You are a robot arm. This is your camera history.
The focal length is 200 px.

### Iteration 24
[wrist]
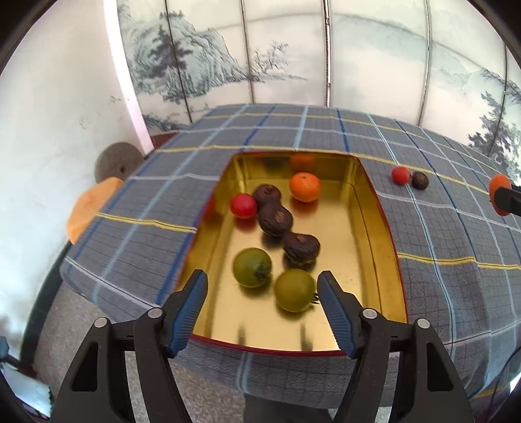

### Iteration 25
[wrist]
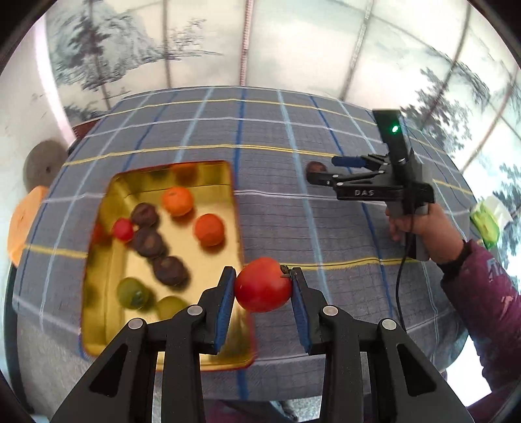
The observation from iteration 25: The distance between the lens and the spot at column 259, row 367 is 167 millimeters.
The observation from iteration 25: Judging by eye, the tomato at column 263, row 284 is 99 millimeters from the camera.
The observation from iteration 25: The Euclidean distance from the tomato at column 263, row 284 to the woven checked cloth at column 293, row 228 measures 171 millimeters.
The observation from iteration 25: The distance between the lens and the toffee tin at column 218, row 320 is 75 millimeters.
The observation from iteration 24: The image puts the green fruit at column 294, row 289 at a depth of 151 millimeters.
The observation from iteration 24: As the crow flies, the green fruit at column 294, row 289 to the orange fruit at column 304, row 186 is 134 millimeters.
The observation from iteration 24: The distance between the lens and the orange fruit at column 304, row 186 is 239 millimeters.
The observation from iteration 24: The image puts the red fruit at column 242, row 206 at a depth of 230 millimeters.
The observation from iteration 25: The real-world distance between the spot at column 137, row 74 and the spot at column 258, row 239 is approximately 1264 millimeters.
